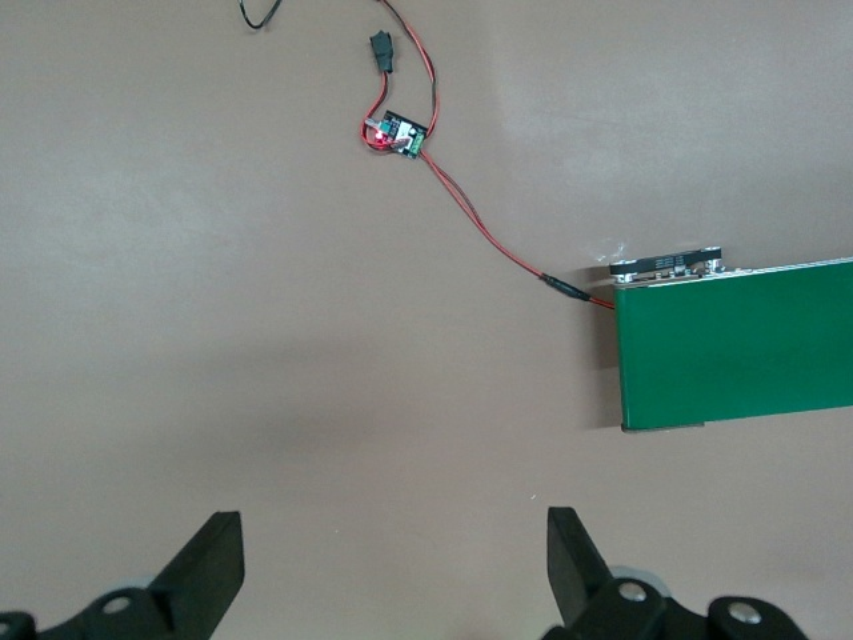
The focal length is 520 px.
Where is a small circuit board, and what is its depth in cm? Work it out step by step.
Position in the image: (395, 127)
Edge pixels: (378, 124), (422, 144)
Apparent size = sqrt((422 - 378)**2 + (144 - 124)**2) = 48 px
Actual size ~ 5.1 cm
Depth = focal length * actual size / apparent size = 520 * 5.1 / 48 = 55.2 cm
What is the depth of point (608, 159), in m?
0.56
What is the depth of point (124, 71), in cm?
55.6
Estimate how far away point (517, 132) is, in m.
0.55
